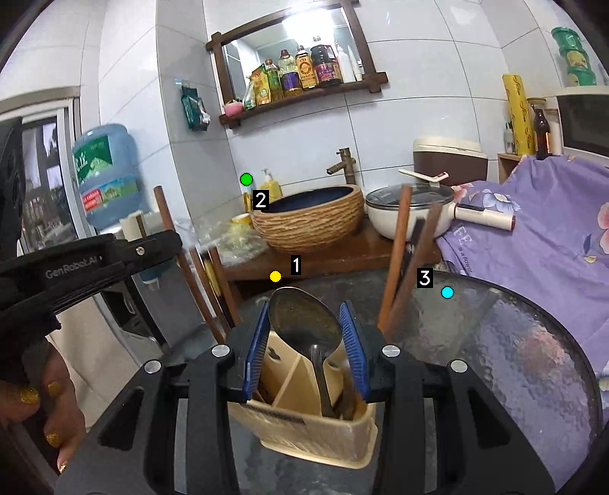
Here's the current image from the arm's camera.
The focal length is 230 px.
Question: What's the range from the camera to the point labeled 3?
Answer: 40.0 centimetres

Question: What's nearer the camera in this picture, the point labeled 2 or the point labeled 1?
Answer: The point labeled 1

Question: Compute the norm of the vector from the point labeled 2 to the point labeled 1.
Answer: 59.6 centimetres

